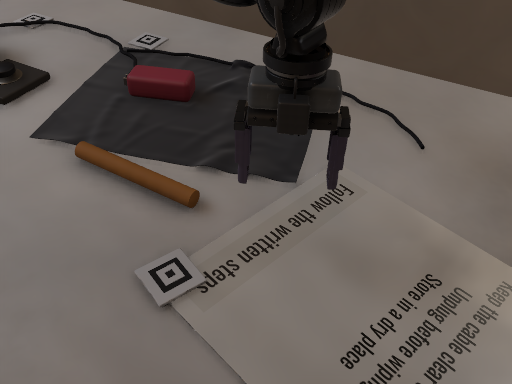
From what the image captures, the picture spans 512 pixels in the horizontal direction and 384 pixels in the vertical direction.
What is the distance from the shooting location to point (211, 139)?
2.730 feet

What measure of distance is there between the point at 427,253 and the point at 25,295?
50.9 cm

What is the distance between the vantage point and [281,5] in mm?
423

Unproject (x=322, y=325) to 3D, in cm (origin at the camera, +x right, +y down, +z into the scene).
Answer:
(7.6, 15.3, 56.3)

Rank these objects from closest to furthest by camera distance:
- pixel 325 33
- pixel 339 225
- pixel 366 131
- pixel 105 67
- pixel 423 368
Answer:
pixel 325 33 < pixel 423 368 < pixel 339 225 < pixel 366 131 < pixel 105 67

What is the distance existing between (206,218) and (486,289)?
37.5 cm

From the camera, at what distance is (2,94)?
2.929 feet

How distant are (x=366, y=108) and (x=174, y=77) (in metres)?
0.36

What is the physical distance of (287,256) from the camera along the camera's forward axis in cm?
63.9

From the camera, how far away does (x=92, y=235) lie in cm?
66.2

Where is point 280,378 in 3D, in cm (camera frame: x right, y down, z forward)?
(2.6, 19.5, 51.3)

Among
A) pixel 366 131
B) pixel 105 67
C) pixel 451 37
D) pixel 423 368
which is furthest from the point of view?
pixel 451 37

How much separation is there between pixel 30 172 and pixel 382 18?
193.6 cm

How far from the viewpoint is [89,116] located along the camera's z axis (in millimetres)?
874

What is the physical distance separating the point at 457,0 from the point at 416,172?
162.2cm

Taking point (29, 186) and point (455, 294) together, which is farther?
point (29, 186)

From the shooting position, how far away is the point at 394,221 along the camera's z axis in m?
0.69

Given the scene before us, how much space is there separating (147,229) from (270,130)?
29.9cm

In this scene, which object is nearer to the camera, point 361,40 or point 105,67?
point 105,67

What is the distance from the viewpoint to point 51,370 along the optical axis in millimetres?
517

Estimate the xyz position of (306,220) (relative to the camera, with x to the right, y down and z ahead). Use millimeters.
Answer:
(71, 40, 689)

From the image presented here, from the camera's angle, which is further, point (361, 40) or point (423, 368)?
point (361, 40)

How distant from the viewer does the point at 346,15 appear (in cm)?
233.8
